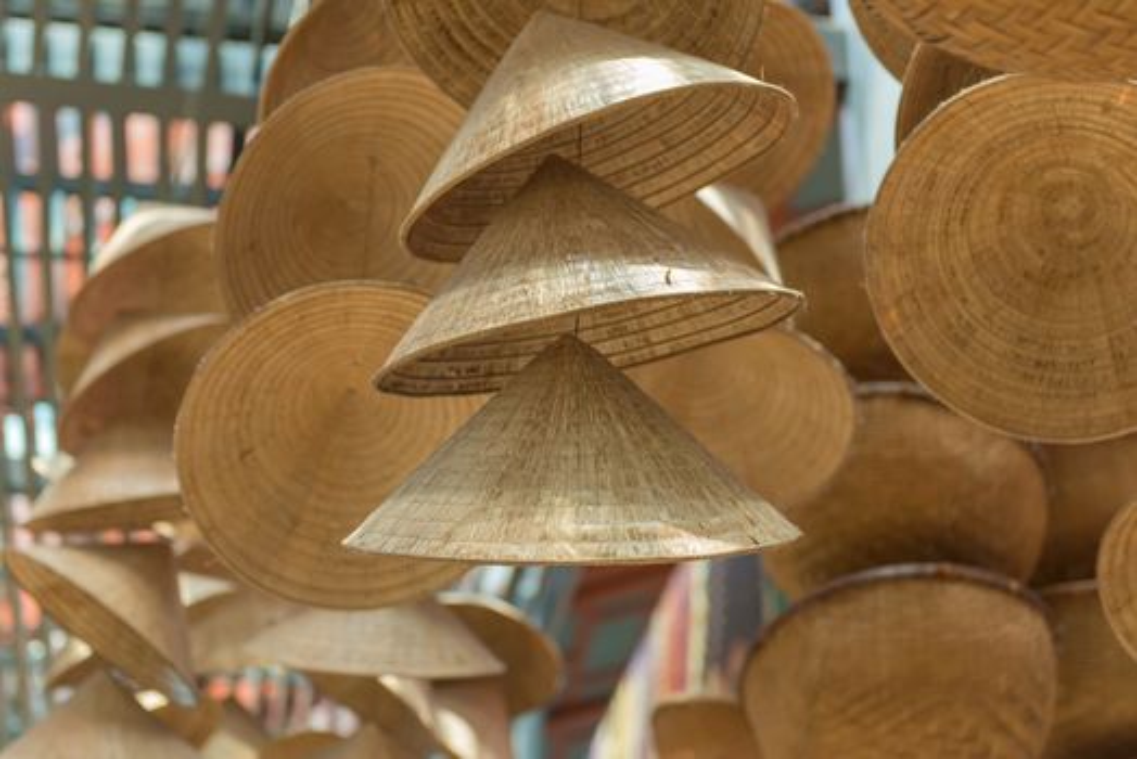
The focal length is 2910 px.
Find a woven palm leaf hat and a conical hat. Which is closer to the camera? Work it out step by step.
Woven palm leaf hat: at (311, 443), depth ~ 352.1 cm
Conical hat: at (571, 480), depth ~ 274.1 cm
Comparison: 274.1 < 352.1
Closer to the camera: conical hat
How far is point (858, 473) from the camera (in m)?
4.035
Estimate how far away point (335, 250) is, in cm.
372.9
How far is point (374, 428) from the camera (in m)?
3.512
